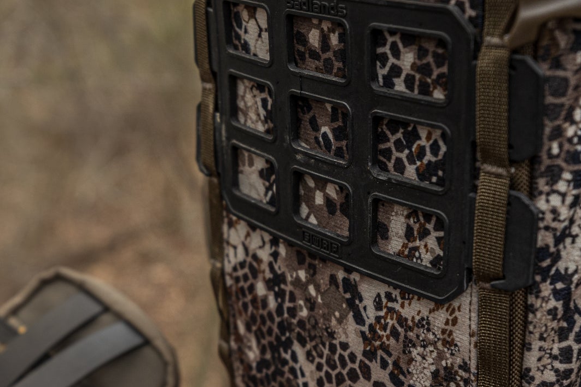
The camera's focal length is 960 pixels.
Q: Along whichever side is longest, how long is the black plastic molle panel at (x=361, y=129) in centimeters?
A: 21.6 centimeters.
Q: i need the depth for the black plastic molle panel at (x=361, y=129)
Give it in centimeters.
A: 50.5 centimeters.
Q: Find the depth of the nylon strap loop at (x=491, y=308). Give it in centimeters.
A: 48.1 centimeters.
